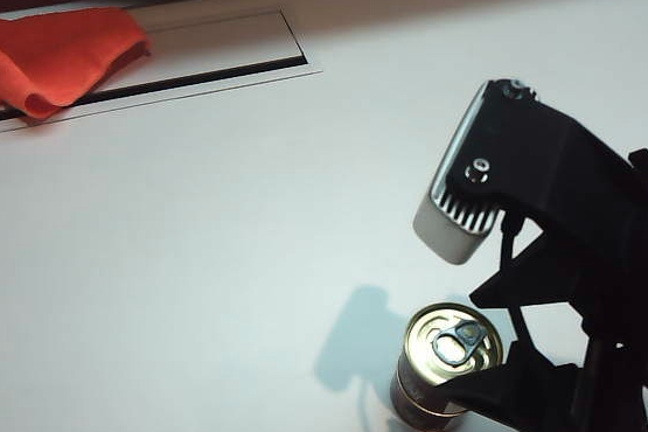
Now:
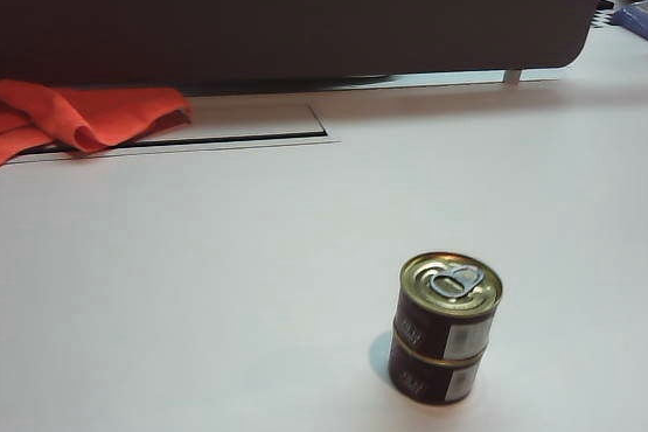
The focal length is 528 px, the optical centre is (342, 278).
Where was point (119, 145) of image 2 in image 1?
[75, 103]
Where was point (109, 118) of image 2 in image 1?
[58, 65]
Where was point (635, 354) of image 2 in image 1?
hidden
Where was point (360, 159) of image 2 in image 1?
[346, 99]
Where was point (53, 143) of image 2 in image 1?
[0, 104]
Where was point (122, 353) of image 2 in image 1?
[133, 396]
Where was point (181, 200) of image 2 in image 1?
[158, 181]
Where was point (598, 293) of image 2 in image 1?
hidden
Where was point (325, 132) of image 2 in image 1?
[303, 57]
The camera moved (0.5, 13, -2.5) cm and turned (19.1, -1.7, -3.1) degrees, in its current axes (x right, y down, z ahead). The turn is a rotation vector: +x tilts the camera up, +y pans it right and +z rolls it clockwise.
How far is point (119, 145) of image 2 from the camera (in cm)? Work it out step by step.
Same point in image 1: (75, 103)
Lens distortion: small
Corrected for the turn = (75, 103) rotated by (-19.1, 1.7, 3.1) degrees = (113, 273)
Parallax in y = 273 - 145 = 128 px
Pixels from centre = 273 - 278 = -5 px
Depth = (focal length * move down - pixels from centre * move ahead) / parallax = (528 * 13 - (-5) * (-2.5)) / 128 = (6864 - 12.5) / 128 = 6851.5 / 128 = 53.5 cm
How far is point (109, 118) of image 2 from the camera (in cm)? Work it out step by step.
Same point in image 1: (58, 65)
Lens distortion: small
Corrected for the turn = (58, 65) rotated by (-19.1, 1.7, 3.1) degrees = (104, 240)
Parallax in y = 240 - 118 = 122 px
Pixels from centre = 240 - 278 = -38 px
Depth = (focal length * move down - pixels from centre * move ahead) / parallax = (528 * 13 - (-38) * (-2.5)) / 122 = (6864 - 95) / 122 = 6769 / 122 = 55.5 cm
